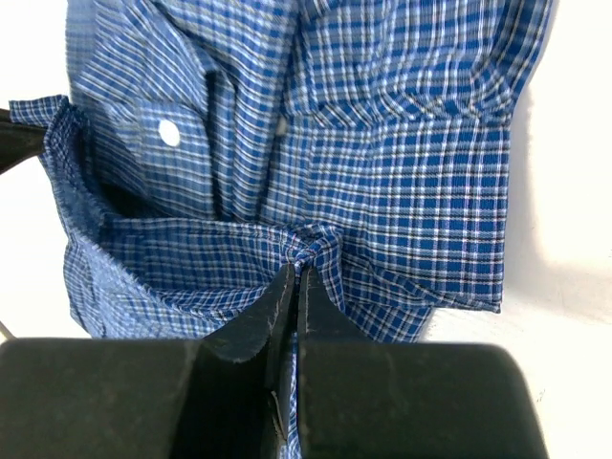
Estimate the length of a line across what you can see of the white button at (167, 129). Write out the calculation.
Actual size ≈ 1.5 cm
Edges: (161, 120), (178, 146)
Apparent size = √((178 − 161)² + (146 − 120)²) = 31 px
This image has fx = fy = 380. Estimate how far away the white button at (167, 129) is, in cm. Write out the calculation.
Depth = focal length × actual size ÷ apparent size = 380 × 1.5 ÷ 31 = 18.4 cm
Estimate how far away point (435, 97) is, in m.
0.123
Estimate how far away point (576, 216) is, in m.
0.125
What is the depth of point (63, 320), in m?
0.448
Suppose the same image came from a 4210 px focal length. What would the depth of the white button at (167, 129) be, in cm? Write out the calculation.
Depth = focal length × actual size ÷ apparent size = 4210 × 1.5 ÷ 31 = 203.7 cm
